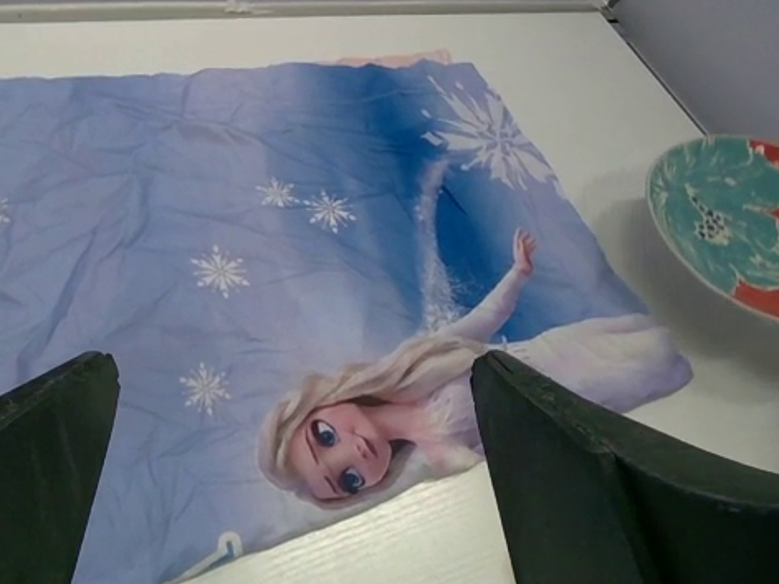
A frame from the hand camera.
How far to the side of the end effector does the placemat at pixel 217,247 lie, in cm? 6.9 left
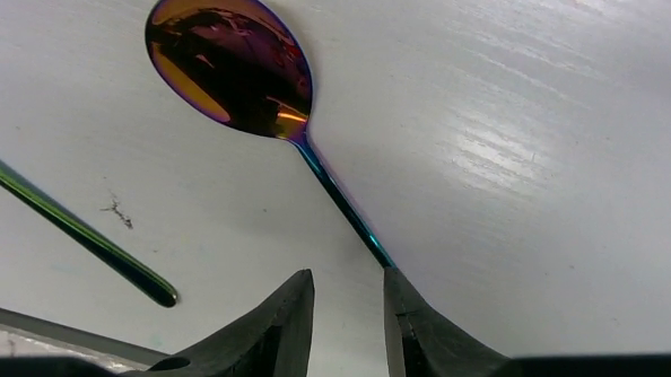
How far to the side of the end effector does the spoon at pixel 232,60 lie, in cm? 3.4 left
